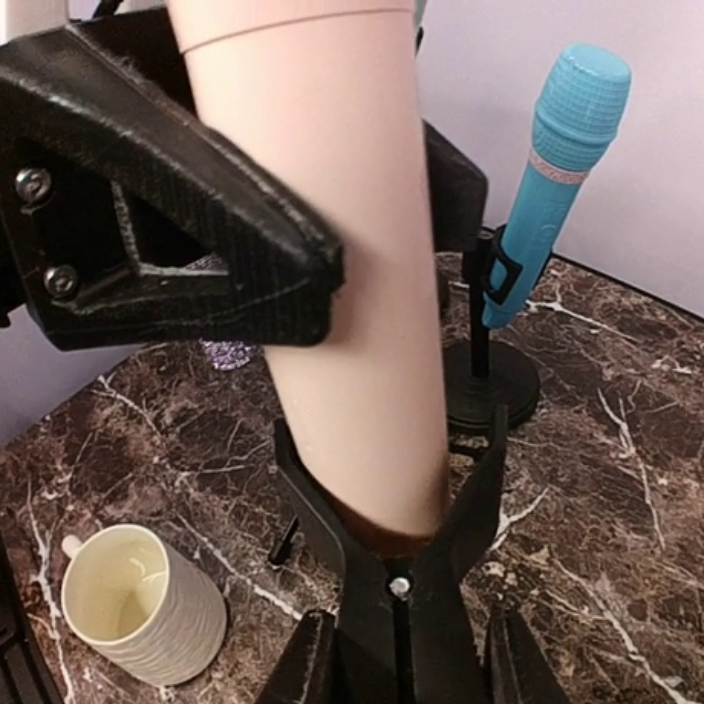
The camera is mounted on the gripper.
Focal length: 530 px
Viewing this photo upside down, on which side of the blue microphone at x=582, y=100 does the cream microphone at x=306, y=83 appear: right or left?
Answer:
right
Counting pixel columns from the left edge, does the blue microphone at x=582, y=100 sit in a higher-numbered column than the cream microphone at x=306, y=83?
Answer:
yes
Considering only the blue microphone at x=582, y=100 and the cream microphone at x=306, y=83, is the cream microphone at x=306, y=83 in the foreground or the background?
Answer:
the foreground
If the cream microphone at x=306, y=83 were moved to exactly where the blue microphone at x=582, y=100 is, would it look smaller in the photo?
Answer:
yes
